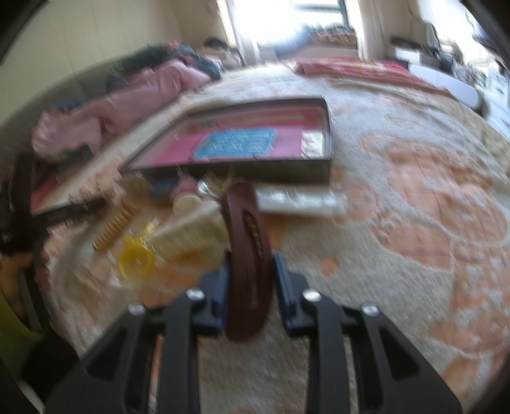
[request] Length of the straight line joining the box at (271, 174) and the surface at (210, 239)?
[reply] I get 86 millimetres.
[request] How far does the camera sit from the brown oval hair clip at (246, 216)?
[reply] Close to 122 millimetres.
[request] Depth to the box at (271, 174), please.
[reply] Close to 181 millimetres.
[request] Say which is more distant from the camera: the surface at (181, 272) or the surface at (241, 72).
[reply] The surface at (241, 72) is further away.
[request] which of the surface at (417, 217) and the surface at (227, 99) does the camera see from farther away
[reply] The surface at (227, 99), it's more distant.
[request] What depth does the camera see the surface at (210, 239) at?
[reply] Around 133 millimetres.
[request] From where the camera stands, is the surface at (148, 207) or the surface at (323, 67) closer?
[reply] Going with the surface at (148, 207).
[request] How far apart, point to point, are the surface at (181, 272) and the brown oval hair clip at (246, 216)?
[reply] ~69 millimetres
